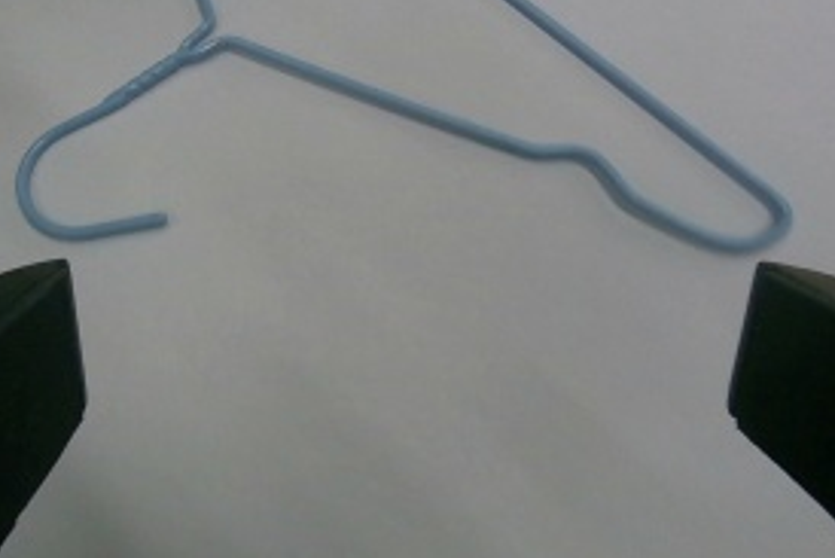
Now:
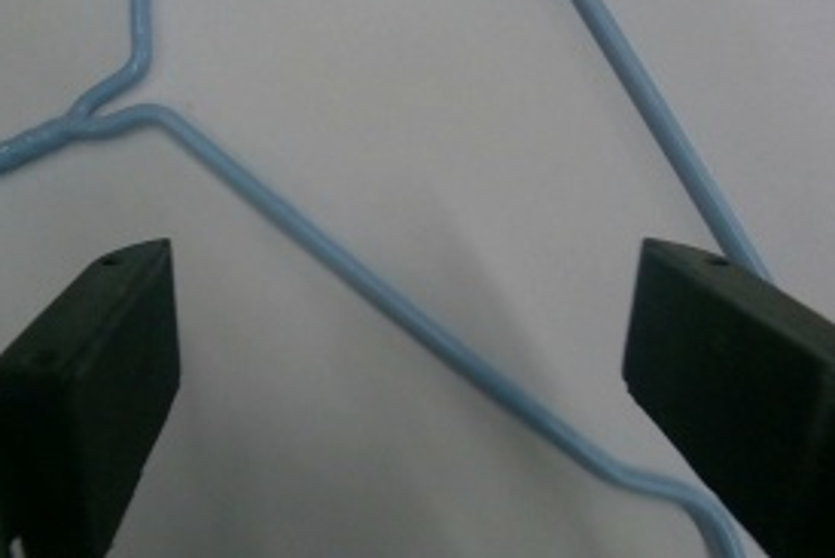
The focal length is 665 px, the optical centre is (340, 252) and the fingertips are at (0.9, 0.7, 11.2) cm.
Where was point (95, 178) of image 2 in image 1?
[202, 80]
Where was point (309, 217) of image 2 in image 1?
[332, 74]
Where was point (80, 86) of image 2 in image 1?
[180, 36]
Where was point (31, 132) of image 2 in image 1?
[159, 63]
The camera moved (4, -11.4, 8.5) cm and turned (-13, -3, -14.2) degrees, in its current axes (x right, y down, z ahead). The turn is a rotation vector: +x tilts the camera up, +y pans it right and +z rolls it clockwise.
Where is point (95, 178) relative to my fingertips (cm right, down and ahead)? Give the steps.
Match in image 1: (202, 80)
Lens distortion: small
With the camera's turn undone = (202, 80) rotated by (13, 3, 14.2) degrees = (296, -119)
Shift in y = -119 - 178 = -297 px
Pixels from centre = -119 - 252 = -371 px
Depth = (focal length * move down - pixels from centre * move ahead) / shift = (665 * (-11.4) - (-371) * 8.5) / (-297) = (-7581 - (-3153.5)) / (-297) = -4427.5 / (-297) = 14.9 cm
Right of the camera = (x - centre x) * depth / focal length = (95 - 340) * 14.9 / 665 = -5.5 cm
Down from the camera = (y - centre y) * depth / focal length = (178 - 252) * 14.9 / 665 = -1.7 cm
Offset = (right, down, depth) - fingertips = (-5.5, -1.7, 14.9) - (0.9, 0.7, 11.2) = (-6.4, -2.4, 3.7) cm
Is that point where the fingertips would close? no
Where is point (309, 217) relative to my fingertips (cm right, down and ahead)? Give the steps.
Match in image 1: (332, 74)
Lens distortion: small
With the camera's turn undone = (332, 74) rotated by (13, 3, 14.2) degrees = (436, -92)
Shift in y = -92 - 217 = -309 px
Pixels from centre = -92 - 252 = -344 px
Depth = (focal length * move down - pixels from centre * move ahead) / shift = (665 * (-11.4) - (-344) * 8.5) / (-309) = (-7581 - (-2924)) / (-309) = -4657 / (-309) = 15.1 cm
Right of the camera = (x - centre x) * depth / focal length = (309 - 340) * 15.1 / 665 = -0.7 cm
Down from the camera = (y - centre y) * depth / focal length = (217 - 252) * 15.1 / 665 = -0.8 cm
Offset = (right, down, depth) - fingertips = (-0.7, -0.8, 15.1) - (0.9, 0.7, 11.2) = (-1.6, -1.5, 3.9) cm
Is that point where the fingertips would close? no
